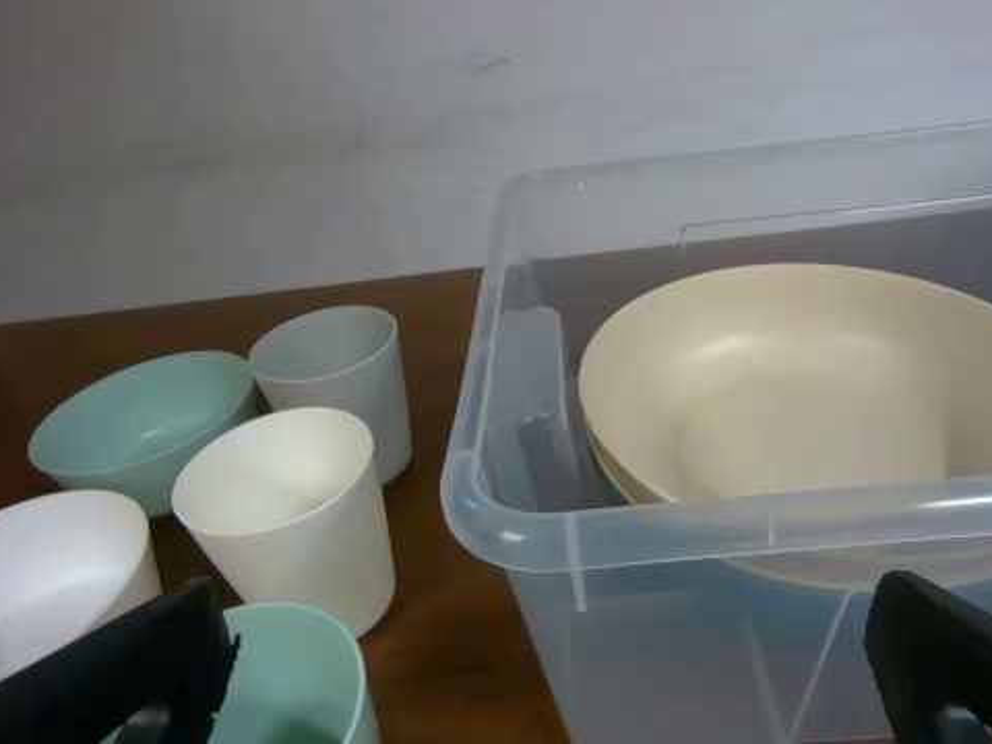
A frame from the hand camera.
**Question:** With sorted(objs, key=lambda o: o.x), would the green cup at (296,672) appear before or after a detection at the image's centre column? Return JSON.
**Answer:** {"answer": "before"}

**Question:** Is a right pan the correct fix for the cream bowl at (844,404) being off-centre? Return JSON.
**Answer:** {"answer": "yes"}

